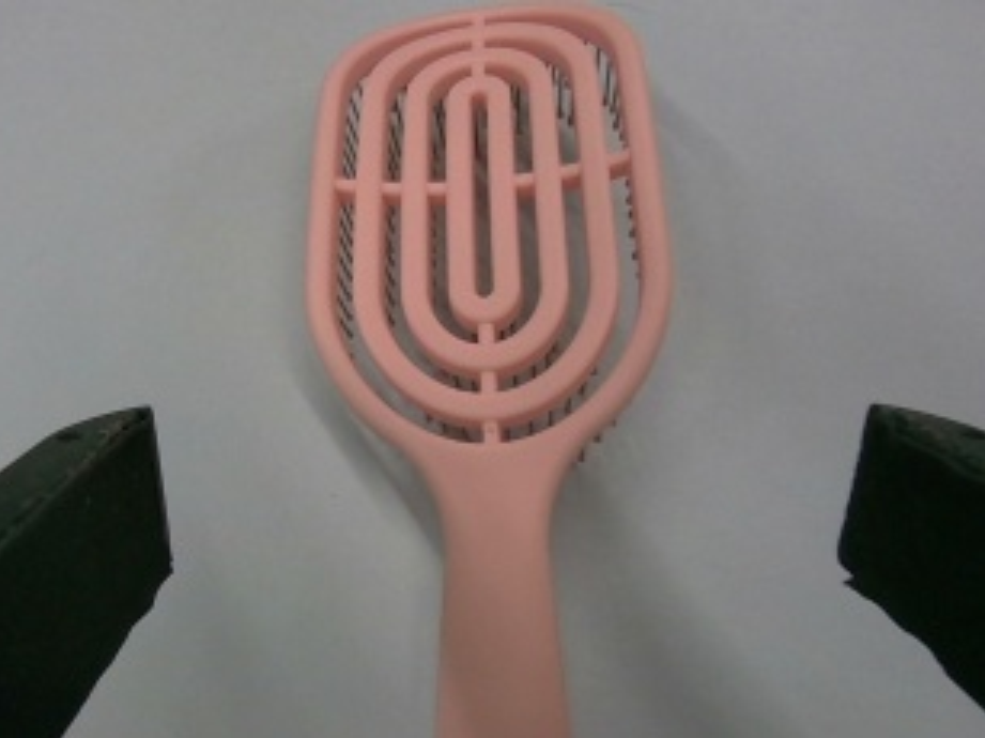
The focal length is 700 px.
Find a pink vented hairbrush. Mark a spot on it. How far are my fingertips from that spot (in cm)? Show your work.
Where the fingertips would meet: pixel (493, 425), depth ≈ 11.2 cm
Pink vented hairbrush: pixel (489, 261), depth ≈ 14.3 cm
Forward = object depth - fingertip depth = 14.3 - 11.2 = 3.1 cm
Right of the fingertips ≈ 0.2 cm
Down from the fingertips ≈ -3.2 cm
Distance = √(forward² + right² + down²) = √(3.1² + 0.2² + (-3.2)²) = 4.5 cm
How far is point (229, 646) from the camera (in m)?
0.146
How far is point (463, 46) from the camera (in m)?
0.164
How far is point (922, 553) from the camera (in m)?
0.077
